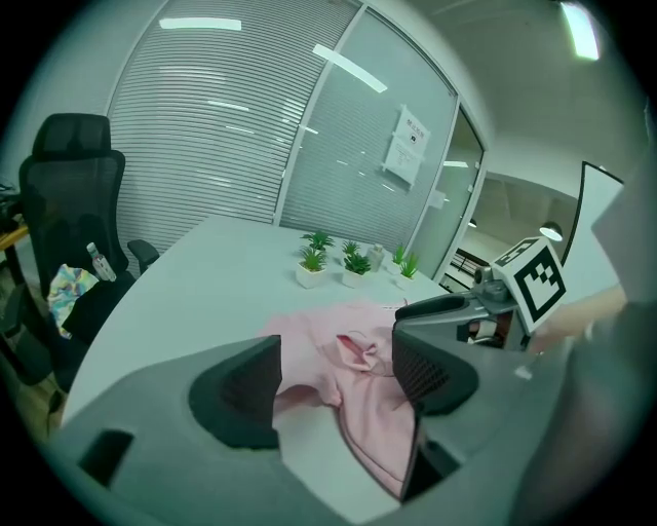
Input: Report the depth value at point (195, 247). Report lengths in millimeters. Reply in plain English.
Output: From where the picture was taken, point (195, 247) is about 325 mm away.
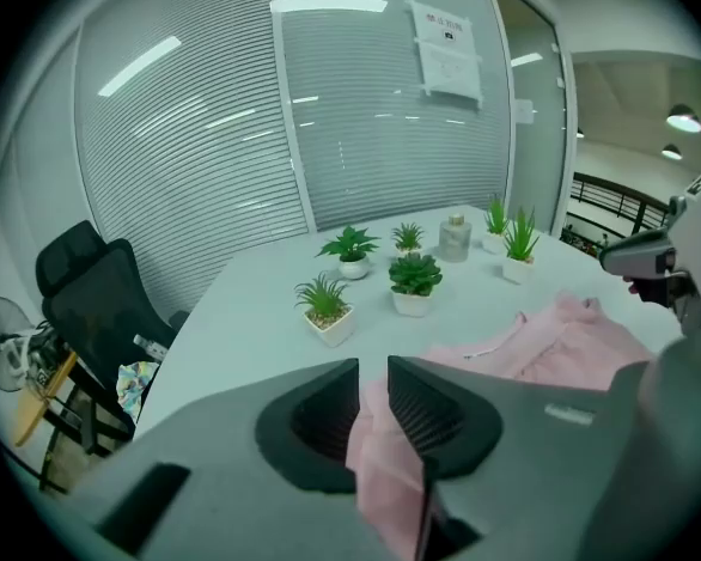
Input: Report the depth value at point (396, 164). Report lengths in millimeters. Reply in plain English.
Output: From where the picture was taken, point (396, 164) is about 631 mm away.
